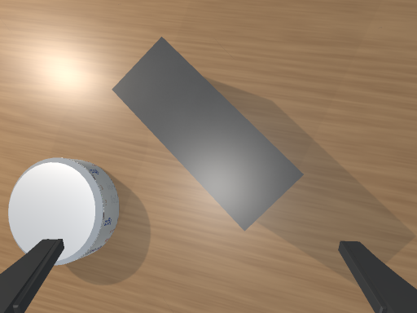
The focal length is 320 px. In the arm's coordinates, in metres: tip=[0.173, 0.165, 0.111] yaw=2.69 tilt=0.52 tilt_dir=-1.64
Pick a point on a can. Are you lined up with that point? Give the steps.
Can: pixel (64, 207)
Where the gripper would land: (231, 216)
Error right in the picture ≈ -0.135 m
Error up in the picture ≈ -0.001 m
Picture right, in the arm's axes = (cos(yaw), sin(yaw)) = (cos(2.69), sin(2.69)) = (-0.900, 0.436)
Picture up, in the arm's axes = (-sin(yaw), cos(yaw)) = (-0.436, -0.900)
Move = error right × picture right + error up × picture up = -0.135 × (-0.900, 0.436) + (-0.001) × (-0.436, -0.900) = (0.122, -0.058) m
Goal = tip + move = (0.173, 0.165) + (0.122, -0.058) = (0.295, 0.107) m
Distance to move = √(0.122² + (-0.058)²) = 0.135 m
Lined up (within 0.02 m)? 0.135 ≥ 0.02, so no
